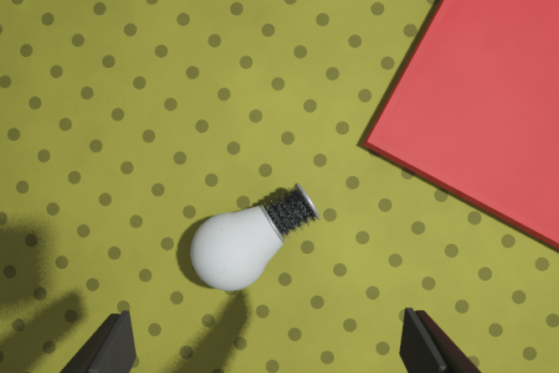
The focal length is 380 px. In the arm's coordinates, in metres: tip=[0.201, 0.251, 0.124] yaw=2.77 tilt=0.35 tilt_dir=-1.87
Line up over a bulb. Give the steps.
Bulb: at (247, 240)
Where the gripper would land: (271, 264)
Gap right in the image ≈ -0.012 m
Gap up in the image ≈ 0.019 m
Image right, in the arm's axes = (cos(yaw), sin(yaw)) = (cos(2.77), sin(2.77)) = (-0.932, 0.363)
Image up, in the arm's axes = (-sin(yaw), cos(yaw)) = (-0.363, -0.932)
Move = gap right * image right + gap up * image up = -0.012 * (-0.932, 0.363) + 0.019 * (-0.363, -0.932) = (0.004, -0.022) m
Target = tip + move = (0.201, 0.251) + (0.004, -0.022) = (0.205, 0.229) m
Distance to move = sqrt(0.004^2 + (-0.022)^2) = 0.022 m
Lined up before the move (within 0.02 m)? 0.022 >= 0.02, so no
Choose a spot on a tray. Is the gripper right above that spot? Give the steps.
Tray: at (515, 116)
Where the gripper would land: (271, 264)
Gap right in the image ≈ 0.151 m
Gap up in the image ≈ 0.090 m
Image right, in the arm's axes = (cos(yaw), sin(yaw)) = (cos(2.77), sin(2.77)) = (-0.932, 0.363)
Image up, in the arm's axes = (-sin(yaw), cos(yaw)) = (-0.363, -0.932)
Move = gap right * image right + gap up * image up = 0.151 * (-0.932, 0.363) + 0.090 * (-0.363, -0.932) = (-0.173, -0.029) m
Target = tip + move = (0.201, 0.251) + (-0.173, -0.029) = (0.028, 0.222) m
Distance to move = sqrt((-0.173)^2 + (-0.029)^2) = 0.175 m
Lined up (within 0.02 m)? 0.175 >= 0.02, so no
